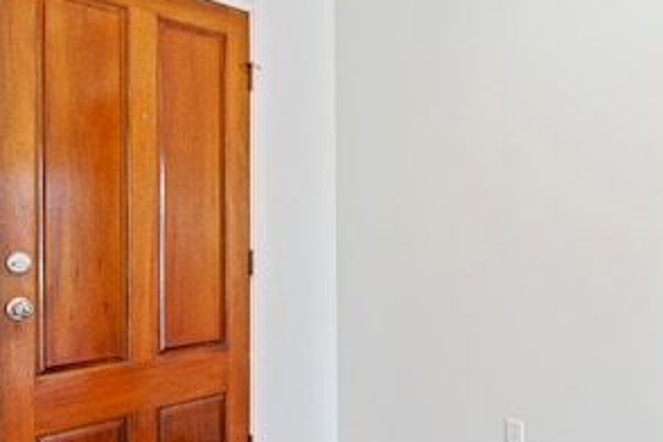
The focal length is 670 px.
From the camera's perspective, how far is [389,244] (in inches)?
113

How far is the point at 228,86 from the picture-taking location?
2.72m

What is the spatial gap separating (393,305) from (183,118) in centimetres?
113

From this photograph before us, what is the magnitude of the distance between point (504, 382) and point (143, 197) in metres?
1.47

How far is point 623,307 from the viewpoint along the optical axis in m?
2.10

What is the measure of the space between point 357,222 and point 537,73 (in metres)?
1.06

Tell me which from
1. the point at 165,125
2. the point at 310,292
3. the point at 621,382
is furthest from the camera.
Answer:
the point at 310,292

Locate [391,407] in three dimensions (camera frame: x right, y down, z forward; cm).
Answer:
(27, 80, 286)

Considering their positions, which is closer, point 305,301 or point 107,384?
point 107,384

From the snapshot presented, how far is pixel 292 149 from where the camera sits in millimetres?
2944

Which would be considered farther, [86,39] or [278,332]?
[278,332]

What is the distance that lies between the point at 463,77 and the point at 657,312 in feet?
3.80

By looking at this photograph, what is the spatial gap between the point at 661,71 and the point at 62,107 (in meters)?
1.91

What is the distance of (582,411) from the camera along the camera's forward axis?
221 cm

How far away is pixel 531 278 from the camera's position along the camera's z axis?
93.5 inches

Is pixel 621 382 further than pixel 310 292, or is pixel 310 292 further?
pixel 310 292

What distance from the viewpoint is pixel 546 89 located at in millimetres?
2315

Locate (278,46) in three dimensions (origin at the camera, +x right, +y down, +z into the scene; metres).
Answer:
(-0.20, -0.73, 2.89)

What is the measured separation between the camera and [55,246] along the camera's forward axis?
2.28m

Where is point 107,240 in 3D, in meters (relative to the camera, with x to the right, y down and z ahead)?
(-0.74, 0.07, 2.40)

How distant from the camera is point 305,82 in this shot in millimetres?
2999

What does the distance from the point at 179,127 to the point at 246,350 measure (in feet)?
3.00

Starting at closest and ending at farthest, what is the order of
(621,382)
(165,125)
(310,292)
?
(621,382), (165,125), (310,292)
